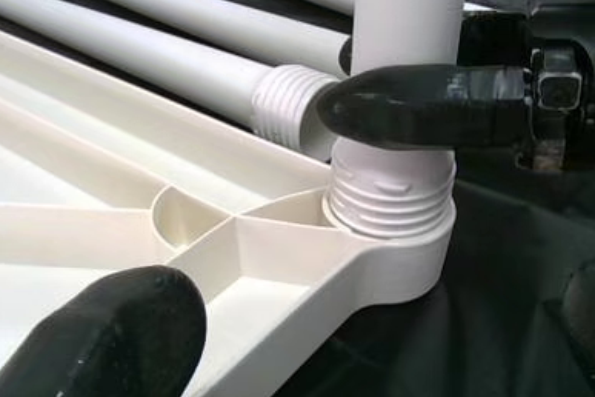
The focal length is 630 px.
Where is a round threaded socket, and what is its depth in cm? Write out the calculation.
Position in the image: (389, 220)
Opposite edges: (328, 184), (449, 199)
Span in pixels = √((449 − 328)² + (199 − 184)²) = 122 px
Actual span ≈ 4.1 cm
Distance from the camera = focal length × actual span ÷ span in pixels = 630 × 4.1 ÷ 122 = 21.2 cm
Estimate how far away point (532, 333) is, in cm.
22.3
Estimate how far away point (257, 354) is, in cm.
17.2
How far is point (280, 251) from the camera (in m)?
0.209
